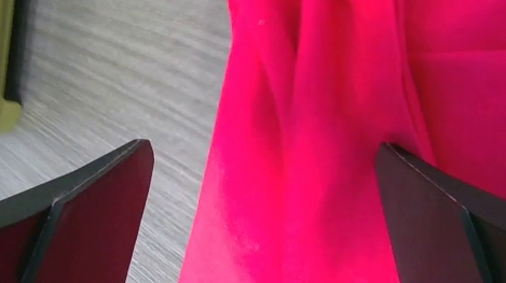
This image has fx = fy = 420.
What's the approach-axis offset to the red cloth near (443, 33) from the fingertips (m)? approx. 0.019 m
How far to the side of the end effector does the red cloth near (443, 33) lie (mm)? 58 mm right
